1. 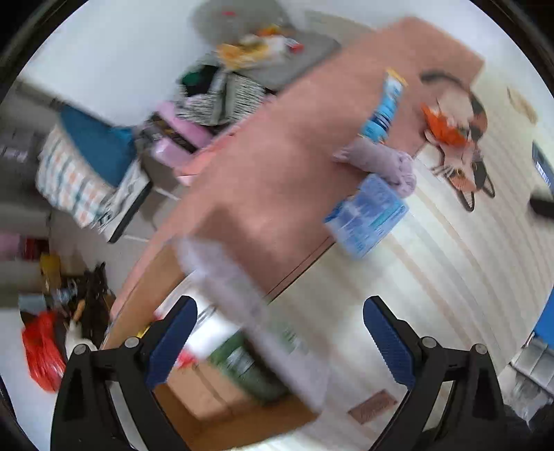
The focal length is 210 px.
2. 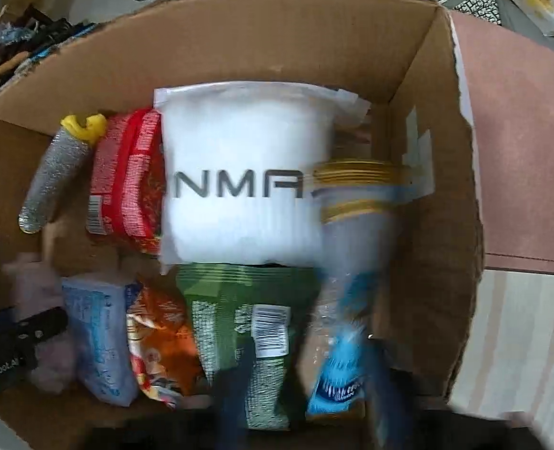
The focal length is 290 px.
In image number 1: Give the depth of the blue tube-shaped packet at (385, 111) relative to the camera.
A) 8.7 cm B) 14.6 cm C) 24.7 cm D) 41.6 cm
C
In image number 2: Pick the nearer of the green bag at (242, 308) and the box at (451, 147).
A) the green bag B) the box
B
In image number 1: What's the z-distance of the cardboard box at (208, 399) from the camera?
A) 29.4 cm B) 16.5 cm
A
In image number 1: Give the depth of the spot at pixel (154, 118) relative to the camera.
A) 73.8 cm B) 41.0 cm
A
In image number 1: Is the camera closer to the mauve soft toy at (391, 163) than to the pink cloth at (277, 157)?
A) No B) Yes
B
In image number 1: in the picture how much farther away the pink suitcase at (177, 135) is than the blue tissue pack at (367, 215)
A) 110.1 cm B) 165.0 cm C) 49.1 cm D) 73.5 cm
C
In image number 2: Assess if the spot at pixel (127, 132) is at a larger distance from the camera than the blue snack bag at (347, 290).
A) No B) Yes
B
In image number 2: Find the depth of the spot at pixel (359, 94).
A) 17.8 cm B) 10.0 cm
A
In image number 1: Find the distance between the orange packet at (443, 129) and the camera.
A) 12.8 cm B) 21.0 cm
B
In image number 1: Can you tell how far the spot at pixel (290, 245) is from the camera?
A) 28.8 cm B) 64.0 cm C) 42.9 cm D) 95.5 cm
A
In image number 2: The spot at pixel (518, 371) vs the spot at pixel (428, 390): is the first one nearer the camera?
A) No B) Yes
A
